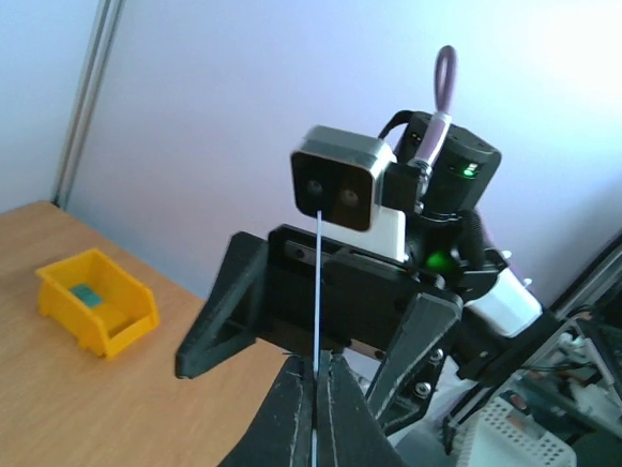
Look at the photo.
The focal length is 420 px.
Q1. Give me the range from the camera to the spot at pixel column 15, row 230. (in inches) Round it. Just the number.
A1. 32

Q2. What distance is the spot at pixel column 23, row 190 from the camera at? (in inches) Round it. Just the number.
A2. 33

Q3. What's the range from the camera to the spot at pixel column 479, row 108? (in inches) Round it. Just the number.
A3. 27

